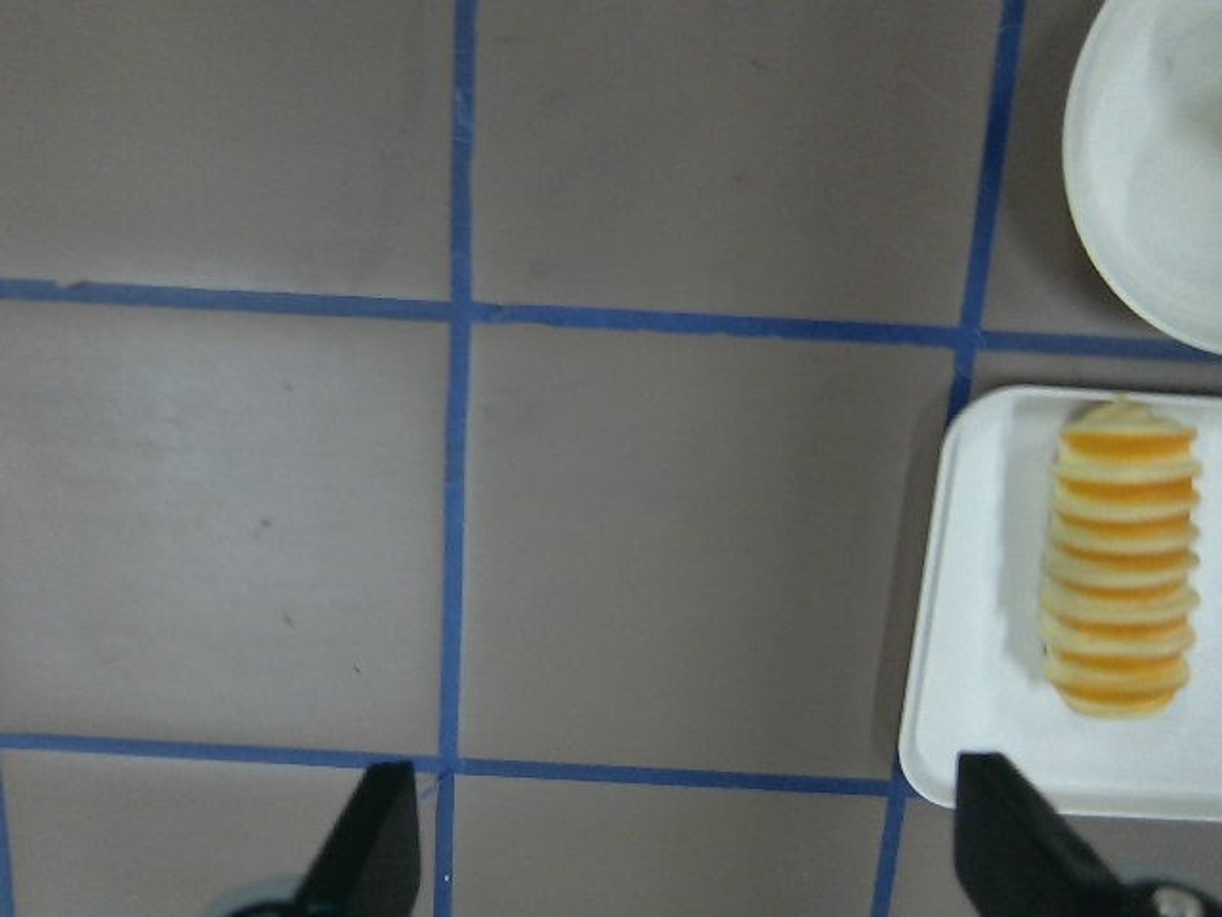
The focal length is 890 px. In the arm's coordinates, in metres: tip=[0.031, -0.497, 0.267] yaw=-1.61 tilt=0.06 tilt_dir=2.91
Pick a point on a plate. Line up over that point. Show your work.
Plate: pixel (978, 696)
Where the gripper would land: (649, 490)
Error right in the picture ~ 0.166 m
Error up in the picture ~ -0.114 m
Picture right, in the arm's axes = (cos(yaw), sin(yaw)) = (cos(-1.61), sin(-1.61)) = (-0.039, -0.999)
Picture up, in the arm's axes = (-sin(yaw), cos(yaw)) = (0.999, -0.039)
Move = error right * picture right + error up * picture up = 0.166 * (-0.039, -0.999) + (-0.114) * (0.999, -0.039) = (-0.120, -0.161) m
Goal = tip + move = (0.031, -0.497) + (-0.120, -0.161) = (-0.089, -0.658) m
Length of the move = sqrt((-0.120)**2 + (-0.161)**2) = 0.201 m
Lined up already (within 0.02 m)? 0.201 >= 0.02, so no
